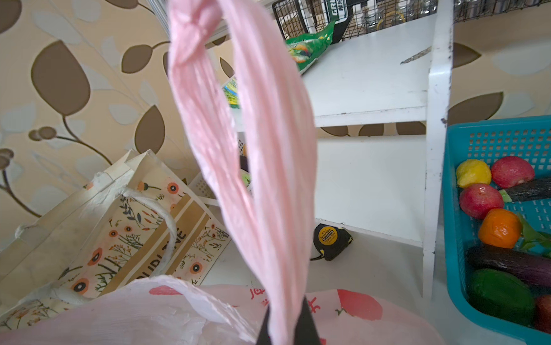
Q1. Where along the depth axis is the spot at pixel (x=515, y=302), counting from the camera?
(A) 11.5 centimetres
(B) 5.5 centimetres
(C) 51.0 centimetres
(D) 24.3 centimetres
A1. D

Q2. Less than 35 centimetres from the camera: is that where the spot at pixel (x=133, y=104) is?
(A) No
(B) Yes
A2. A

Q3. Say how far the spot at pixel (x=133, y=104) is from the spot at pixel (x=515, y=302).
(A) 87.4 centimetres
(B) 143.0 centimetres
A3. A

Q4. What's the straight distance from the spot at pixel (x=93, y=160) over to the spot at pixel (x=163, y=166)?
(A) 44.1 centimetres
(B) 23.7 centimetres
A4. B

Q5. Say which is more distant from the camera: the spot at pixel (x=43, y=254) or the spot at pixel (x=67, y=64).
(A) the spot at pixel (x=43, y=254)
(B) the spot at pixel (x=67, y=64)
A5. B

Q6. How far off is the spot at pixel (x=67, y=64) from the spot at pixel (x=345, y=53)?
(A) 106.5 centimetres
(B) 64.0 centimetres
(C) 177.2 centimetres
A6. B

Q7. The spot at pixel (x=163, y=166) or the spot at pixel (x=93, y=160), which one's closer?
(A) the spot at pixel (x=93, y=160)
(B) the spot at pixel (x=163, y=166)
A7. B

